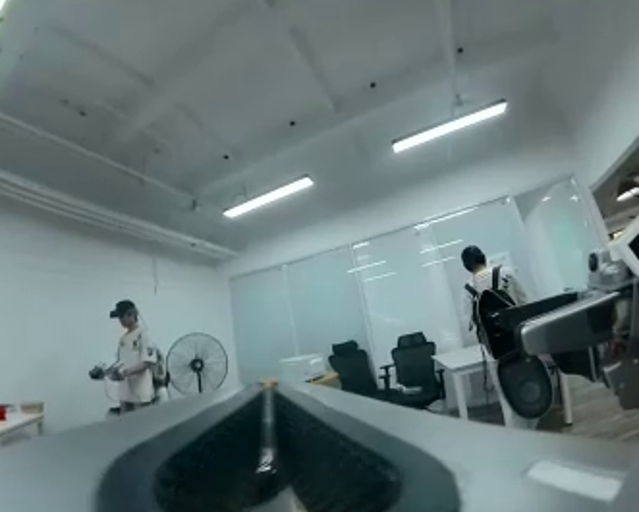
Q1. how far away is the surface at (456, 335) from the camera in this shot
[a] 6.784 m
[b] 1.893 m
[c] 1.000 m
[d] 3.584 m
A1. [d] 3.584 m

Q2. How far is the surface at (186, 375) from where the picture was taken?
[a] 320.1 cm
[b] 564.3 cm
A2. [a] 320.1 cm

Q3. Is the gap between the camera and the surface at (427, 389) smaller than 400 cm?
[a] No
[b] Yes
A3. [b] Yes

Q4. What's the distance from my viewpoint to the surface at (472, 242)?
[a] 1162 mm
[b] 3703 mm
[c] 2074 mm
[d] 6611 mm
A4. [b] 3703 mm

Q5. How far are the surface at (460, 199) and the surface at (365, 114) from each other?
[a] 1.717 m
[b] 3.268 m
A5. [a] 1.717 m

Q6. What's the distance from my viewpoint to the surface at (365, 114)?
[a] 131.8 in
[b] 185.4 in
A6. [a] 131.8 in

